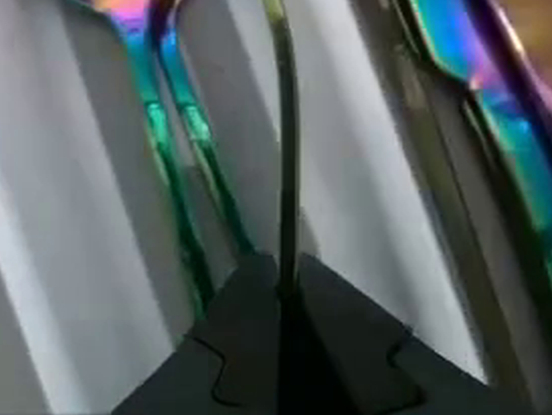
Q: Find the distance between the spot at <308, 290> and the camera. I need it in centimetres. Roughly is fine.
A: It's about 9 centimetres away.
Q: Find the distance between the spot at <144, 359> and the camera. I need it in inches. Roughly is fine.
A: The camera is 5 inches from the spot at <144, 359>.
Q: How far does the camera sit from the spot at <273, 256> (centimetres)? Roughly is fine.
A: 11 centimetres.
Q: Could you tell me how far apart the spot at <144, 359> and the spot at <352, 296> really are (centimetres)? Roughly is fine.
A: roughly 4 centimetres
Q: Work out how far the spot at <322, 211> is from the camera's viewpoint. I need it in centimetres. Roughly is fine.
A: Maybe 11 centimetres.
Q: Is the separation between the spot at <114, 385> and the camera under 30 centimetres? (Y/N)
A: Y
